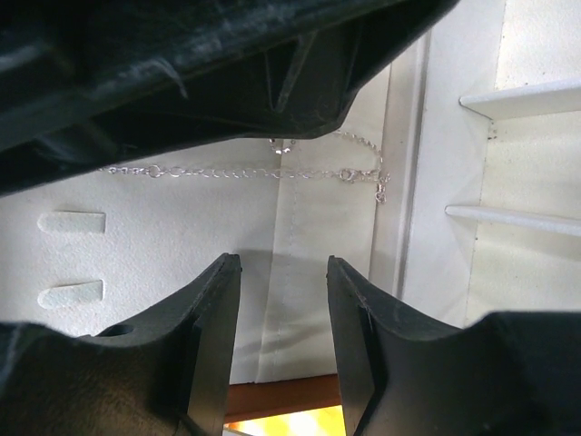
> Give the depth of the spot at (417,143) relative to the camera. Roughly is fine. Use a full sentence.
The range from the camera to the spot at (417,143) is 16 centimeters.
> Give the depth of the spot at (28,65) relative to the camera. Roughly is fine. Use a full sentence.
The range from the camera to the spot at (28,65) is 4 centimeters.
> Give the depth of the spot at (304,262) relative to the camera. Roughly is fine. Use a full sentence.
The range from the camera to the spot at (304,262) is 16 centimeters.
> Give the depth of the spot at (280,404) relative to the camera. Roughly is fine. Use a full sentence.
The range from the camera to the spot at (280,404) is 16 centimeters.
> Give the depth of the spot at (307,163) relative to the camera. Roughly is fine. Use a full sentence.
The range from the camera to the spot at (307,163) is 15 centimeters.
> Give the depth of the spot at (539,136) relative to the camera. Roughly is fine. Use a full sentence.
The range from the camera to the spot at (539,136) is 17 centimeters.
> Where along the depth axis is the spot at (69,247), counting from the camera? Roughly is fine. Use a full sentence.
The depth at the spot at (69,247) is 12 centimeters.
